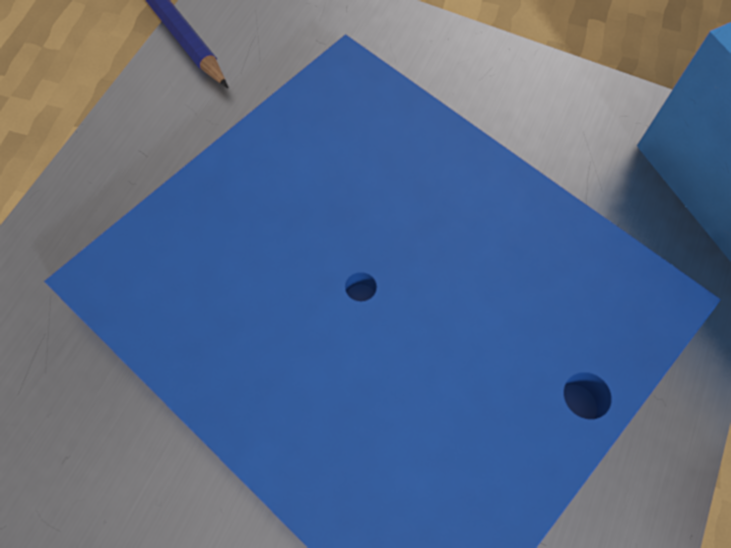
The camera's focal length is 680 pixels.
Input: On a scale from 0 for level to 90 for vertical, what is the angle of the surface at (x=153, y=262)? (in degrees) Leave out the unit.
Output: 0
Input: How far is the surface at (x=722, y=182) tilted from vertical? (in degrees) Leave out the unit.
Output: 0
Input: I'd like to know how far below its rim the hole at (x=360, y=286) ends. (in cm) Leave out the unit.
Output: 1
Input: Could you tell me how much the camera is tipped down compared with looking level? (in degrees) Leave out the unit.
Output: 65
